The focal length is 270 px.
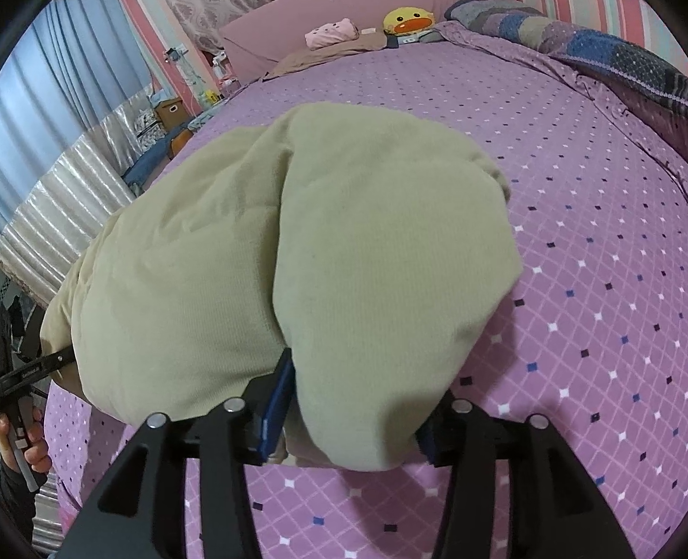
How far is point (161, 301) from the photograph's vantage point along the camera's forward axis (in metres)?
0.11

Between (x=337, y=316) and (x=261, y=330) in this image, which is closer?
(x=337, y=316)

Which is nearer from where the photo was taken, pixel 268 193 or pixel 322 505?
pixel 268 193

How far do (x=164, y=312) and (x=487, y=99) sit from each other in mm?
601

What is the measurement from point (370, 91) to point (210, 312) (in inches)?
26.40

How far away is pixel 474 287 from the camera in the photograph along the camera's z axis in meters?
0.07

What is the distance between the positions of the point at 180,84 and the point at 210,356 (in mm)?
2533

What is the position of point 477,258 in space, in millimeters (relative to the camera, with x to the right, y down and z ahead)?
(37, -6, 70)

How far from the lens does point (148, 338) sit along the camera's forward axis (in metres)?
0.11

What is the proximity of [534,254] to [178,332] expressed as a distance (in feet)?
0.88

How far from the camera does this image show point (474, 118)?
1.204ft

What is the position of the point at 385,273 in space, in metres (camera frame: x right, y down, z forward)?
(0.012, -0.002, 0.076)

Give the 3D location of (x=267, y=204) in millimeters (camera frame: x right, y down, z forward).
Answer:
(-34, -33, 114)

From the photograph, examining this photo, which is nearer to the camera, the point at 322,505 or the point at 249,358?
the point at 249,358

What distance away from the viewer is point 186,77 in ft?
4.85

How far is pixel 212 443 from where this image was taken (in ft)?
0.18

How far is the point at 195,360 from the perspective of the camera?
0.11m

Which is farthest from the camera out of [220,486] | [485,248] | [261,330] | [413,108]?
[413,108]

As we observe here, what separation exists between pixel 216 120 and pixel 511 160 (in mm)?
1165

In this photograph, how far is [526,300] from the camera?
182 mm

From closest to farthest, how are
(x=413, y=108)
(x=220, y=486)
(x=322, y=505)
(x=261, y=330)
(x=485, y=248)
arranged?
1. (x=220, y=486)
2. (x=485, y=248)
3. (x=261, y=330)
4. (x=322, y=505)
5. (x=413, y=108)

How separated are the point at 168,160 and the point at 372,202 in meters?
2.17

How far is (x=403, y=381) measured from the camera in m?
0.07
